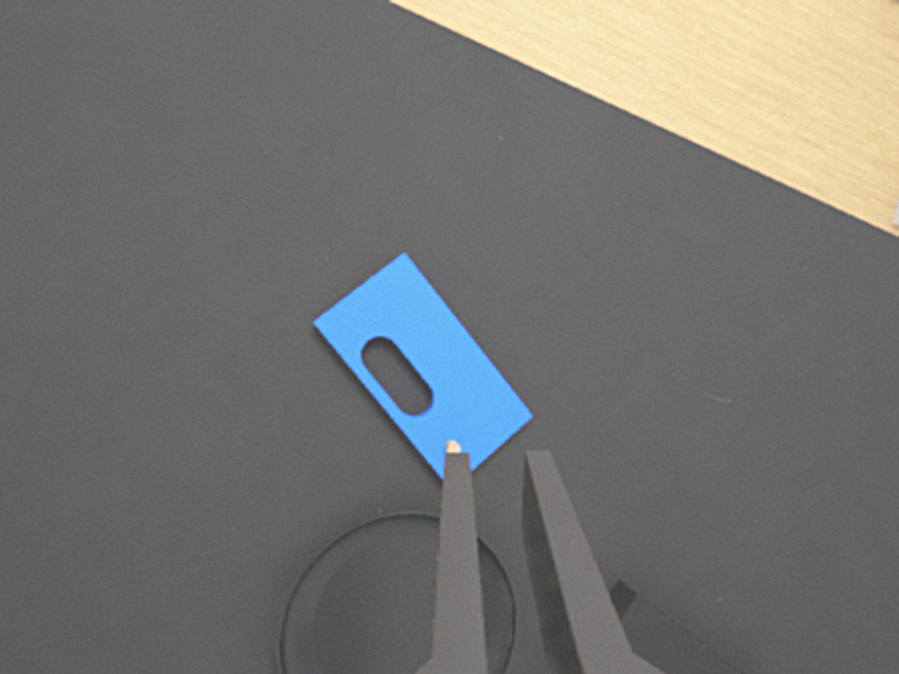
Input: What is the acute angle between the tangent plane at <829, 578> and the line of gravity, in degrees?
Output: approx. 90 degrees
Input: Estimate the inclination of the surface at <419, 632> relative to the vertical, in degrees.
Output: approx. 90 degrees
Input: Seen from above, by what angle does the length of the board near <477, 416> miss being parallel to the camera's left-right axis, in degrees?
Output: approx. 51 degrees
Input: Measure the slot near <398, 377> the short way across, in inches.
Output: approx. 1.1 inches
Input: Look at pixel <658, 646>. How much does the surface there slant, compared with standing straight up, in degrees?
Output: approx. 90 degrees
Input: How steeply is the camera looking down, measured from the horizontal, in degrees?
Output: approx. 78 degrees
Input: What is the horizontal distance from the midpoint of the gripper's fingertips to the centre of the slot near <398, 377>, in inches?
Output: approx. 0.6 inches
